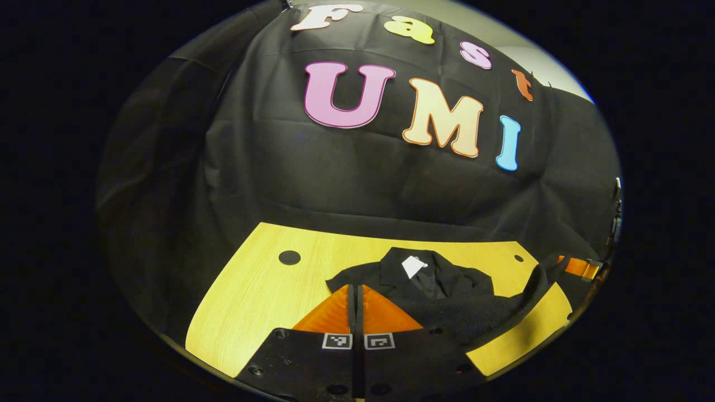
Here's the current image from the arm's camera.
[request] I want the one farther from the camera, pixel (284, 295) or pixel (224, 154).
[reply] Pixel (224, 154).
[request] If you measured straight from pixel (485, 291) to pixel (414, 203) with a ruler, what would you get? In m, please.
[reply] 0.441 m.
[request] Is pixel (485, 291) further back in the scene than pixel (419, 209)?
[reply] No.
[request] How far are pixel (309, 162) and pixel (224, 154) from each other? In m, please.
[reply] 0.335 m.
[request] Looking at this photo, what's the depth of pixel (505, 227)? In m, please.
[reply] 0.727 m.
